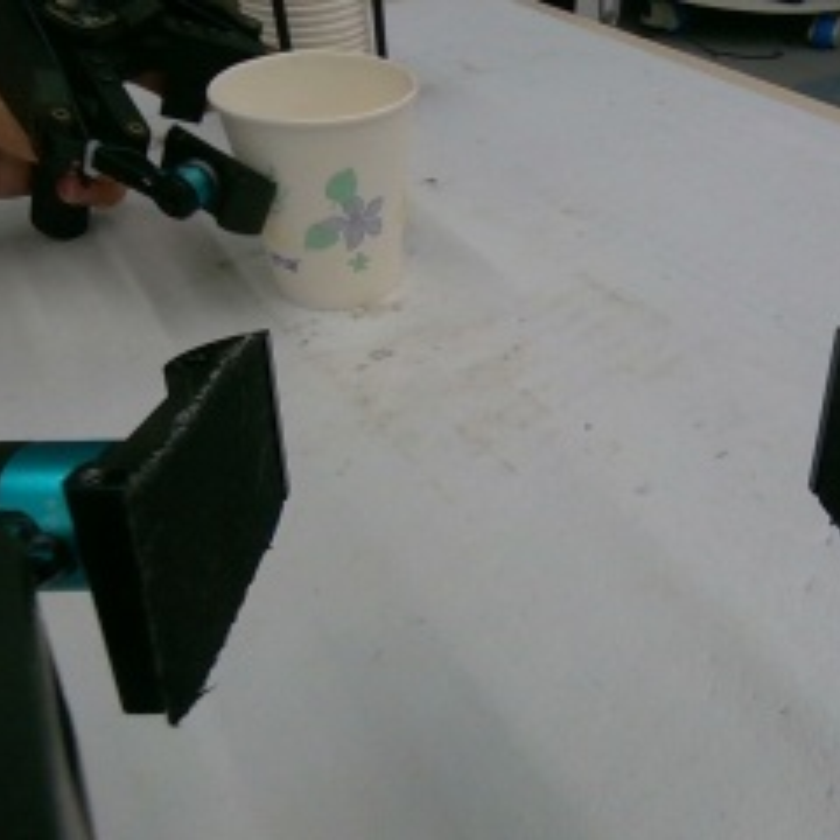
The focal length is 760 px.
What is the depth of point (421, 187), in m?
0.389
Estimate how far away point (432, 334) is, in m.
0.296
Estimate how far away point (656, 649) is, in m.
0.197
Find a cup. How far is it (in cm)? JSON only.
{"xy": [337, 229], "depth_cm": 28.1}
